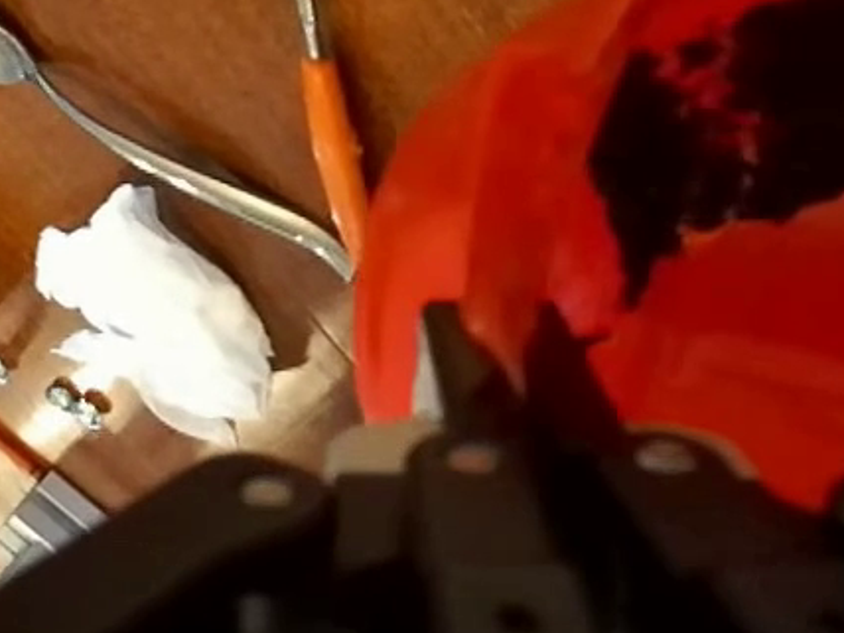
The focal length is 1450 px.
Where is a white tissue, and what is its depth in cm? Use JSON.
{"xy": [176, 336], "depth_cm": 59.5}
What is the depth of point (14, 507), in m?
0.899
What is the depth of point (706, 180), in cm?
20.5
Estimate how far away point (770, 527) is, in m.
0.116
